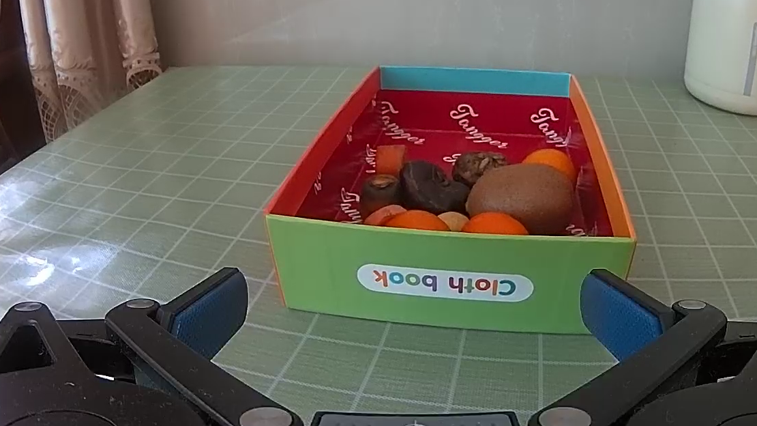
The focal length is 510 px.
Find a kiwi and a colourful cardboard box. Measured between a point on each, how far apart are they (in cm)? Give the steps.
Kiwi: pixel (522, 199), depth: about 26.8 cm
Colourful cardboard box: pixel (451, 280), depth: about 21.8 cm
Offset across the image: about 5.2 cm
Depth offset = 26.8 - 21.8 = 5.0 cm
Distance = sqrt(offset across the image^2 + depth offset^2) = sqrt(5.2^2 + 5.0^2) = 7.2 cm
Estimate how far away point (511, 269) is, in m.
0.21
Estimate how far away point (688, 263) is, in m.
0.27
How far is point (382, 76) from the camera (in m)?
0.43
